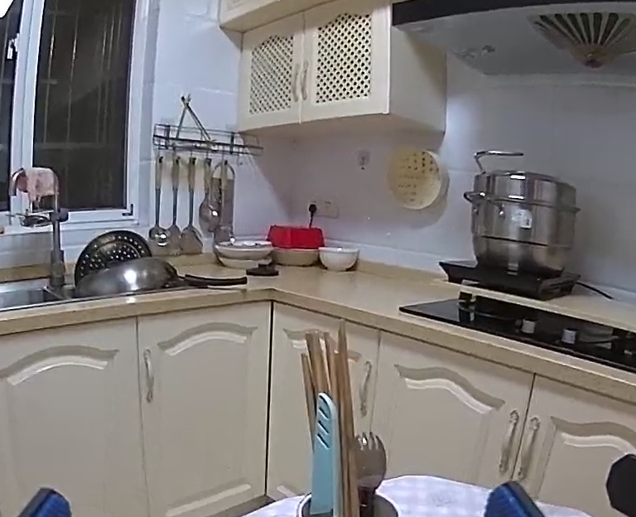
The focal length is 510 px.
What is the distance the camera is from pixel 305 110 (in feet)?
5.76

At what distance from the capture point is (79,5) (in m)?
1.59

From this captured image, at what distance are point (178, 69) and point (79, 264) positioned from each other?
0.87 metres

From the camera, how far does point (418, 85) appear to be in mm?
1585

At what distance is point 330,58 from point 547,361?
47.91 inches

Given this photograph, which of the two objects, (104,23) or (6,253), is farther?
(104,23)

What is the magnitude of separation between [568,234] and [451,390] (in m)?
0.51

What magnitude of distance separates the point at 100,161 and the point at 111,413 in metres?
0.99

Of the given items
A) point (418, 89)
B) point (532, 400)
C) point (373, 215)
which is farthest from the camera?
point (373, 215)

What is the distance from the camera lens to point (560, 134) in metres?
1.42

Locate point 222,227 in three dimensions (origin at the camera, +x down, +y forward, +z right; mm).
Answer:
(-128, 2008, -376)

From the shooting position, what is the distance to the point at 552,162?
57.12 inches

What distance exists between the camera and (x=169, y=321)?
1270 mm

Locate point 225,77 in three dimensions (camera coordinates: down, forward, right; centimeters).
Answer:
(-74.8, 197.1, -35.8)

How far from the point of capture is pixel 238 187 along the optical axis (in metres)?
2.07

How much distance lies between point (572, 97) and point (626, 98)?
177 mm

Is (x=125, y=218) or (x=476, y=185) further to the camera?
(x=125, y=218)

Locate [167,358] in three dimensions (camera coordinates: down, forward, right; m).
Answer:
(0.255, 1.276, -0.393)

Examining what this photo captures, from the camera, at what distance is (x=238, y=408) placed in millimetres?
1460

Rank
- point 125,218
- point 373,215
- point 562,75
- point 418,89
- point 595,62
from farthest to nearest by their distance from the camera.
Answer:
point 373,215, point 125,218, point 418,89, point 562,75, point 595,62

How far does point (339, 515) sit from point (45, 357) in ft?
3.08

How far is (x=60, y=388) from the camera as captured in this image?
106.5 centimetres

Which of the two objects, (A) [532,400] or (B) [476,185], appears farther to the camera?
(B) [476,185]
